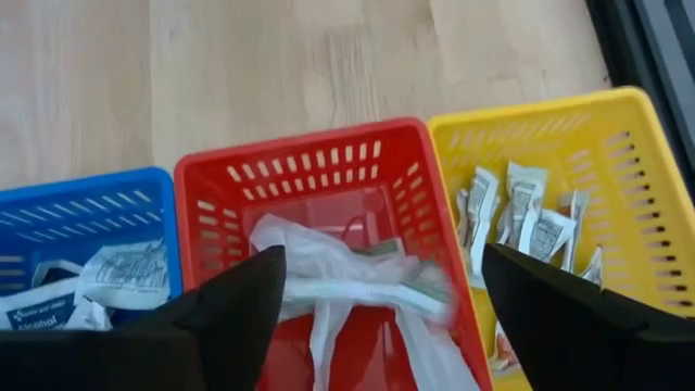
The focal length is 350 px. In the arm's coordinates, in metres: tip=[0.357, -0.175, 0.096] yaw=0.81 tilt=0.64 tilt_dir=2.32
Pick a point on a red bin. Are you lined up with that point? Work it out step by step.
Red bin: at (349, 179)
Where the gripper would land if it went straight down: (362, 274)
Error right in the picture ≈ -0.007 m
Error up in the picture ≈ 0.053 m
Picture right, in the arm's axes = (cos(yaw), sin(yaw)) = (cos(0.81), sin(0.81)) = (0.689, 0.724)
Picture up, in the arm's axes = (-sin(yaw), cos(yaw)) = (-0.724, 0.689)
Move = error right * picture right + error up * picture up = -0.007 * (0.689, 0.724) + 0.053 * (-0.724, 0.689) = (-0.043, 0.031) m
Target = tip + move = (0.357, -0.175) + (-0.043, 0.031) = (0.314, -0.144) m
Length of the move = sqrt((-0.043)^2 + 0.031^2) = 0.053 m
Lined up (within 0.02 m)? 0.053 >= 0.02, so no
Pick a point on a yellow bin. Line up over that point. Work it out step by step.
Yellow bin: at (590, 136)
Where the gripper would land if it went straight down: (362, 274)
Error right in the picture ≈ 0.123 m
Error up in the picture ≈ 0.073 m
Picture right, in the arm's axes = (cos(yaw), sin(yaw)) = (cos(0.81), sin(0.81)) = (0.689, 0.724)
Picture up, in the arm's axes = (-sin(yaw), cos(yaw)) = (-0.724, 0.689)
Move = error right * picture right + error up * picture up = 0.123 * (0.689, 0.724) + 0.073 * (-0.724, 0.689) = (0.032, 0.139) m
Target = tip + move = (0.357, -0.175) + (0.032, 0.139) = (0.389, -0.036) m
Length of the move = sqrt(0.032^2 + 0.139^2) = 0.143 m
Lined up already (within 0.02 m)? 0.143 >= 0.02, so no
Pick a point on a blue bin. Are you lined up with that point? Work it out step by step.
Blue bin: at (66, 217)
Where the gripper would land if it went straight down: (362, 274)
Error right in the picture ≈ -0.143 m
Error up in the picture ≈ 0.025 m
Picture right, in the arm's axes = (cos(yaw), sin(yaw)) = (cos(0.81), sin(0.81)) = (0.689, 0.724)
Picture up, in the arm's axes = (-sin(yaw), cos(yaw)) = (-0.724, 0.689)
Move = error right * picture right + error up * picture up = -0.143 * (0.689, 0.724) + 0.025 * (-0.724, 0.689) = (-0.117, -0.086) m
Target = tip + move = (0.357, -0.175) + (-0.117, -0.086) = (0.240, -0.261) m
Length of the move = sqrt((-0.117)^2 + (-0.086)^2) = 0.145 m
Lined up (within 0.02 m)? 0.145 >= 0.02, so no
